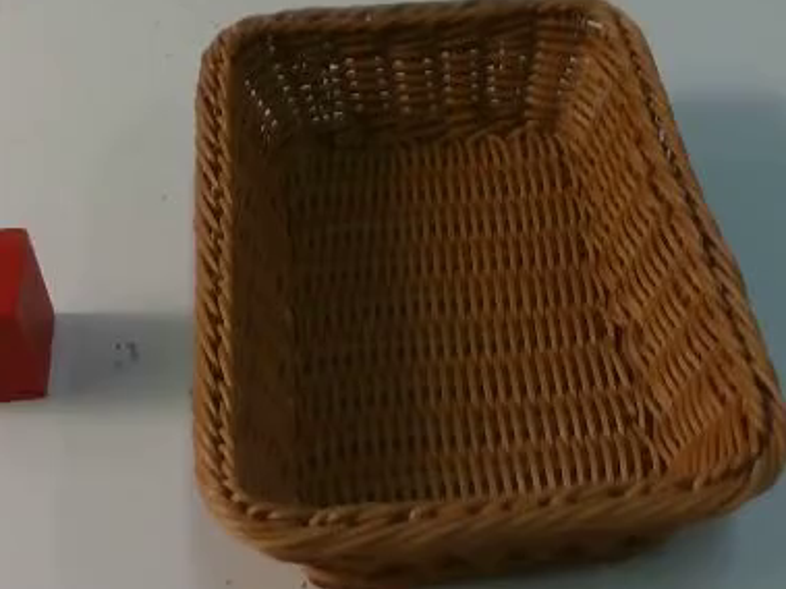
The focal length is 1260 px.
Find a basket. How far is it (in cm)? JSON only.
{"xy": [484, 361], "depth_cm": 52.6}
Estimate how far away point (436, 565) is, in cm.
44.6
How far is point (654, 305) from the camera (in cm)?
50.9
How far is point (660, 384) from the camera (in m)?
0.497
